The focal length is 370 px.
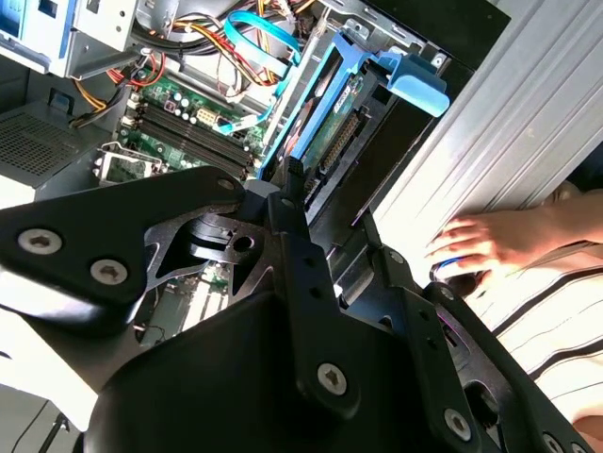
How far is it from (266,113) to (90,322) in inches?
12.92

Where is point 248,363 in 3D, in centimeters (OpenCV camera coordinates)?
(-1.0, 2.6, 6.8)

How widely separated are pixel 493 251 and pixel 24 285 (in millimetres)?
493

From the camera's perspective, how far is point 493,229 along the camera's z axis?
1.552ft

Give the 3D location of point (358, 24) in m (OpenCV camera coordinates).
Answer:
(0.039, -0.133, 0.246)

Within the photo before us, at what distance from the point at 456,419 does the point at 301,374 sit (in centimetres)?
3.3

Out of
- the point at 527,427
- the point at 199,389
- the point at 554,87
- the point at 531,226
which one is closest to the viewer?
the point at 199,389

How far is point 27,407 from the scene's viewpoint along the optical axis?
1.37m

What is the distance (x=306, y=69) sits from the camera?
0.903 ft

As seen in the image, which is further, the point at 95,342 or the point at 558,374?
the point at 558,374

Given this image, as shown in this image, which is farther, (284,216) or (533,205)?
(533,205)

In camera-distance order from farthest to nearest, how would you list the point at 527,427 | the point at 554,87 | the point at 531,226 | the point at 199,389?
the point at 531,226 → the point at 554,87 → the point at 527,427 → the point at 199,389

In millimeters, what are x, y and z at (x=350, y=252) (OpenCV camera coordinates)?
(20, 11, 148)

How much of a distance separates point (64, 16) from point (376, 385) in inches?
11.11

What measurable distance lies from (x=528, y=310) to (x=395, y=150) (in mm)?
600

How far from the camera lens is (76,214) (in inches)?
2.93

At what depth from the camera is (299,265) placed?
90 millimetres

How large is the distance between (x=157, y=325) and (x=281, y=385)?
40.5cm

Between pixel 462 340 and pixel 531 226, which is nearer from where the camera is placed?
pixel 462 340

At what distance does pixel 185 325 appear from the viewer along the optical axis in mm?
465

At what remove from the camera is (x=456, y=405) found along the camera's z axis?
7.4 centimetres

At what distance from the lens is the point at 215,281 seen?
541 mm

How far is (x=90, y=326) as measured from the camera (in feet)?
0.21
